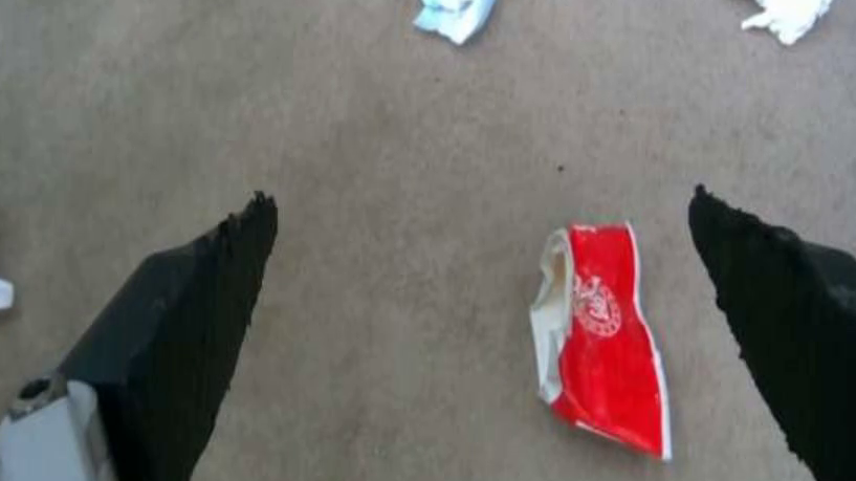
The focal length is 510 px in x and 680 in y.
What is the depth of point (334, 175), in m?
0.53
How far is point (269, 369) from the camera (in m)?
0.43
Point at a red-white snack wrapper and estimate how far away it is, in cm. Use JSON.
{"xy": [602, 385], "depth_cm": 37.1}
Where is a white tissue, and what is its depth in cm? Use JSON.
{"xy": [795, 4], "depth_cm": 59.6}
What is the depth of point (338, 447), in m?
0.40
